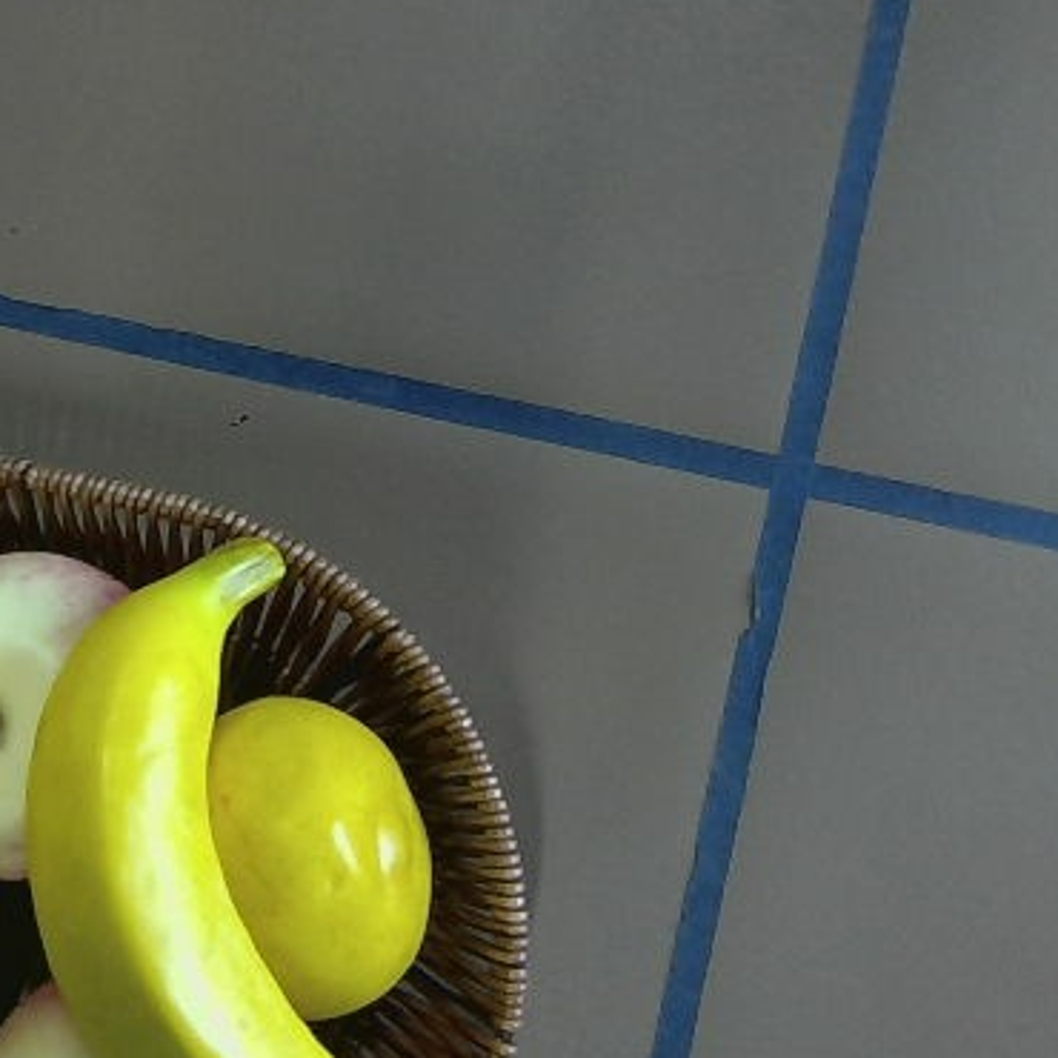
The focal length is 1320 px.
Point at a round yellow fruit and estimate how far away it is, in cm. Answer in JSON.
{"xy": [318, 819], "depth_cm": 30.3}
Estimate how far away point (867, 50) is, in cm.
38.1
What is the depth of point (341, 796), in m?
0.309
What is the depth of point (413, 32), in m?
0.392
